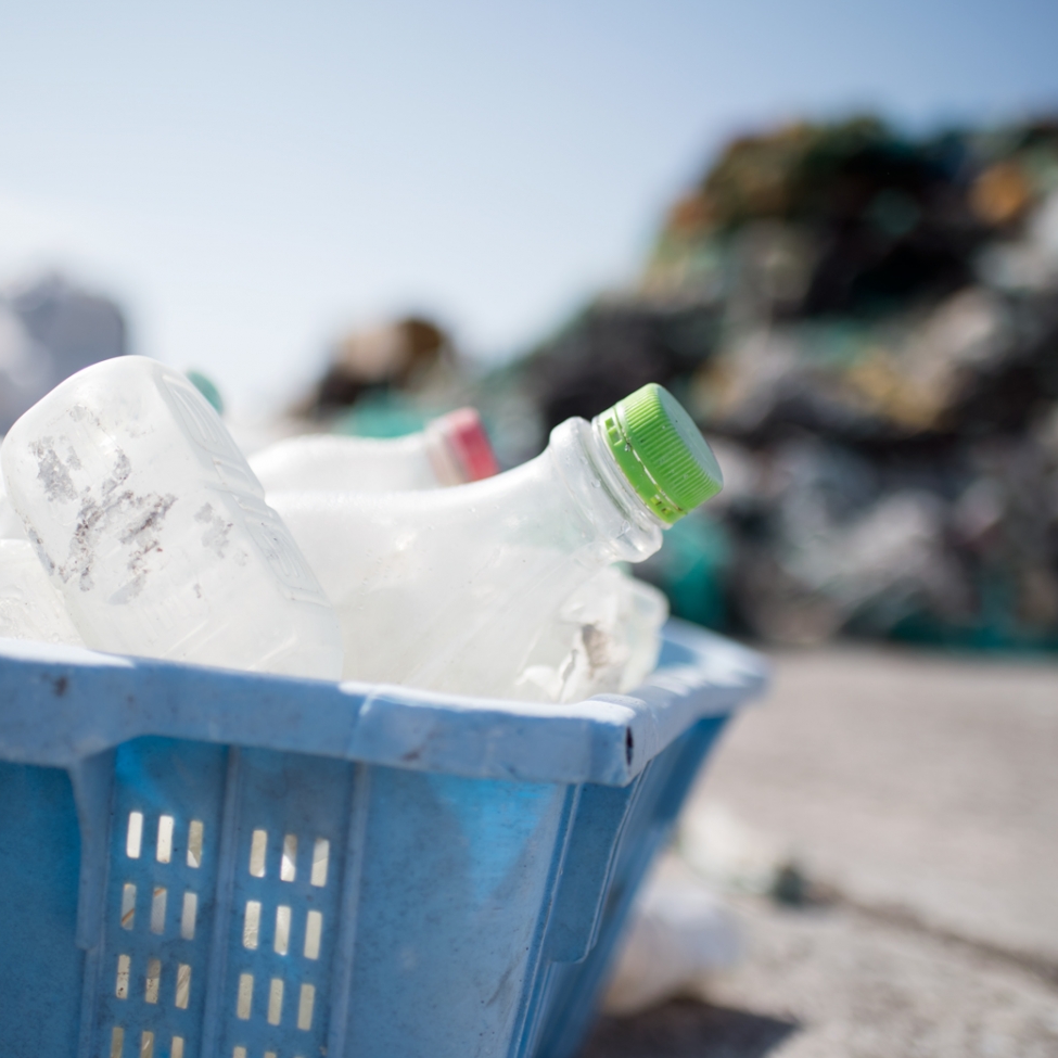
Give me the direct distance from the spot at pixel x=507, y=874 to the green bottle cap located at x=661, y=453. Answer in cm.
9.8 cm
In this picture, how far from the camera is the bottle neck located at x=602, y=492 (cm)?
28.9 cm
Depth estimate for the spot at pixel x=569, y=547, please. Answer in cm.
29.5 cm
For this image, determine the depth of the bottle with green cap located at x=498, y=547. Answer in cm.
29.4 cm
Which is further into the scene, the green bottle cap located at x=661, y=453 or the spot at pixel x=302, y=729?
The green bottle cap located at x=661, y=453
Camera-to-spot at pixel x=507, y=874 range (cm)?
23.8 cm
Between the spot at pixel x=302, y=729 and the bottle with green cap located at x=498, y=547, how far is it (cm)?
8.6 cm
